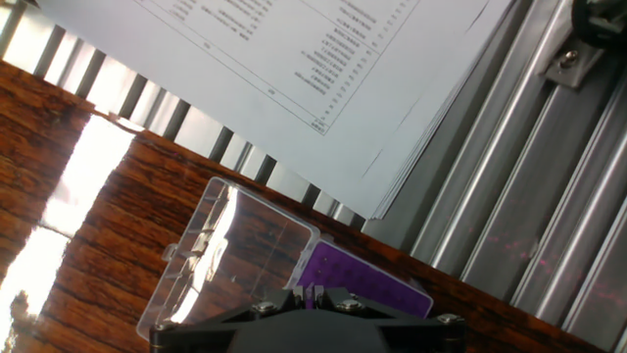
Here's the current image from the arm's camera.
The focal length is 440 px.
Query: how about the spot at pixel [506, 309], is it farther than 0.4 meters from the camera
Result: no
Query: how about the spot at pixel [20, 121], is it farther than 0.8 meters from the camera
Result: no
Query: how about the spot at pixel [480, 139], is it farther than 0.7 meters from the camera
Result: no
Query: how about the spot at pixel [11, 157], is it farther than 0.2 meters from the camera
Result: yes
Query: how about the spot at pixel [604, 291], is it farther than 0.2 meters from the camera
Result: yes
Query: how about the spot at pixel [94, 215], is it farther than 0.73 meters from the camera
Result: no
